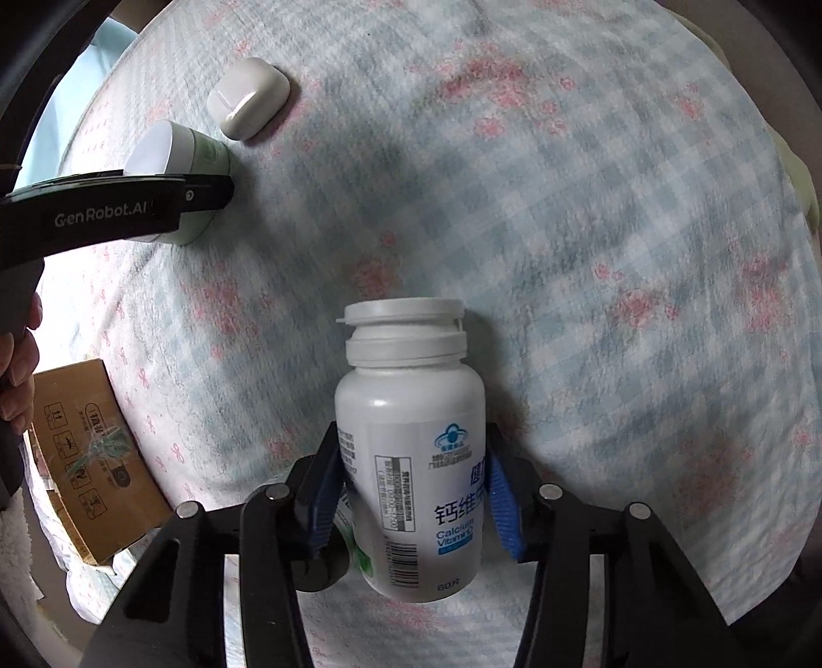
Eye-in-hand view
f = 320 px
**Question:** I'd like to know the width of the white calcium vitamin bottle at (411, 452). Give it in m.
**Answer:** 0.046 meters

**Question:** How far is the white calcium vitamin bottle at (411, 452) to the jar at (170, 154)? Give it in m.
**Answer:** 0.164 meters

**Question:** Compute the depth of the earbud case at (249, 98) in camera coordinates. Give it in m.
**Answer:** 0.104 meters

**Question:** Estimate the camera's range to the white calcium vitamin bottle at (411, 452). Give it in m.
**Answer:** 0.083 meters

